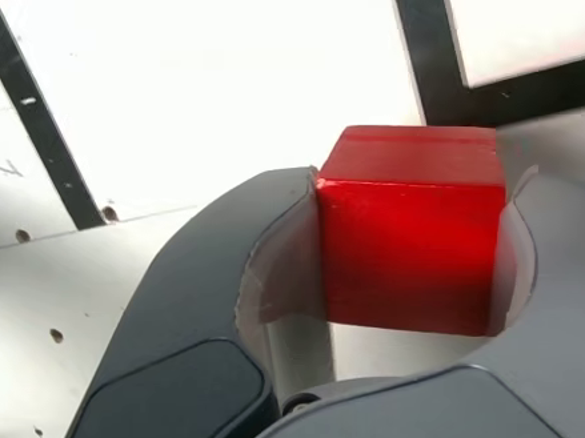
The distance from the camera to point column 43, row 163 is 269 millimetres.
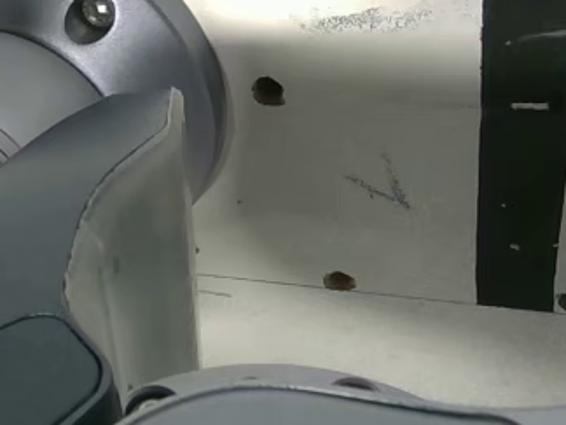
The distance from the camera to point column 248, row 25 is 169 millimetres.
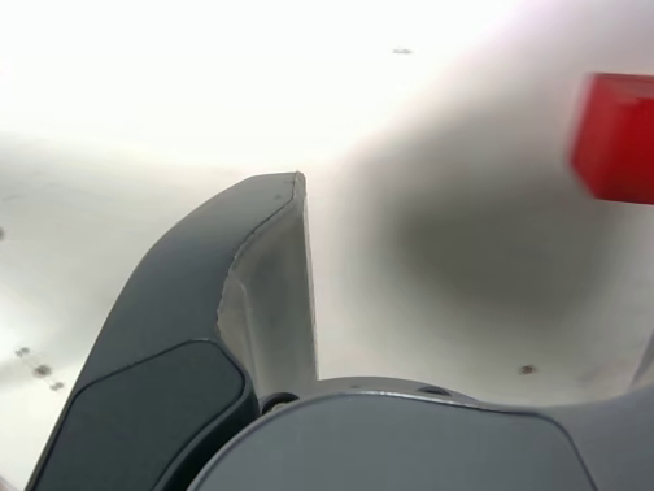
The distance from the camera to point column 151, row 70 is 235 millimetres.
